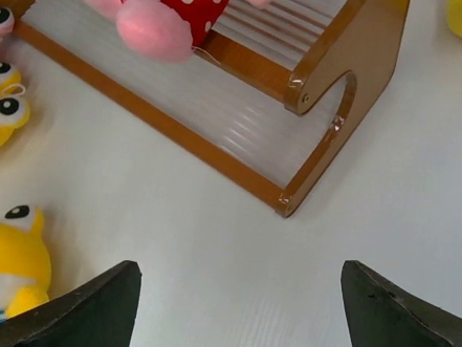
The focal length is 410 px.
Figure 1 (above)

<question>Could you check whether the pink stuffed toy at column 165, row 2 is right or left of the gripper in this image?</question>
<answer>Left.</answer>
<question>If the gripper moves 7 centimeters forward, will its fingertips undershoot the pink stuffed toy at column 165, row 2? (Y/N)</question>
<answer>Y.</answer>
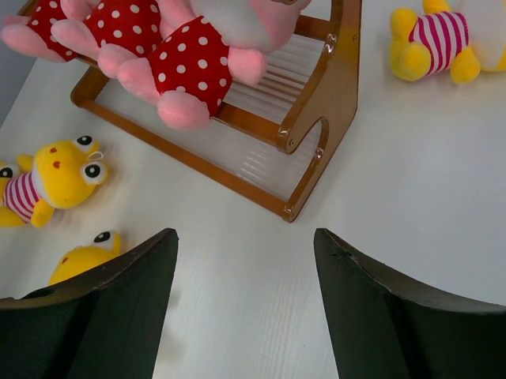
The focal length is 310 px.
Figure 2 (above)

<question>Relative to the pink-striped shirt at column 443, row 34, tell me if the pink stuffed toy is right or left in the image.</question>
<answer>Left.</answer>
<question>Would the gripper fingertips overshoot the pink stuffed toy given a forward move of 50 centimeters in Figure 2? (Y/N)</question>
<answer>Y.</answer>
